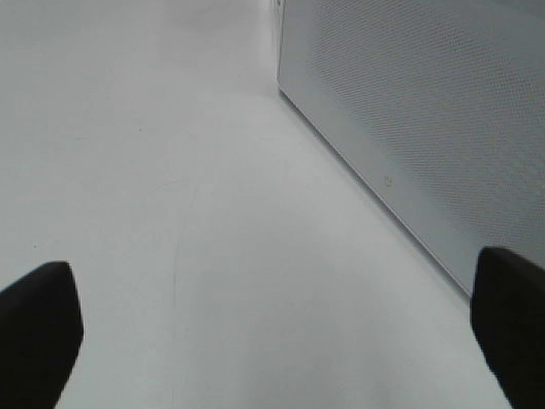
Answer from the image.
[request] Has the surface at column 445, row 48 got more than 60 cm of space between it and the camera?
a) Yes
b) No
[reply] b
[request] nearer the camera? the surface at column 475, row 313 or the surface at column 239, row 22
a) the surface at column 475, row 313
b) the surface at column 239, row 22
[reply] a
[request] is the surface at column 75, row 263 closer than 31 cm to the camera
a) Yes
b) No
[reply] b
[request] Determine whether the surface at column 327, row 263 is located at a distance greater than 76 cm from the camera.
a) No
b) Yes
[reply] a
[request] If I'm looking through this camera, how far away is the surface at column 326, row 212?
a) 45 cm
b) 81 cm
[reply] a
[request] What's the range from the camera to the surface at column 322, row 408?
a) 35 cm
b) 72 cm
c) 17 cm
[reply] a
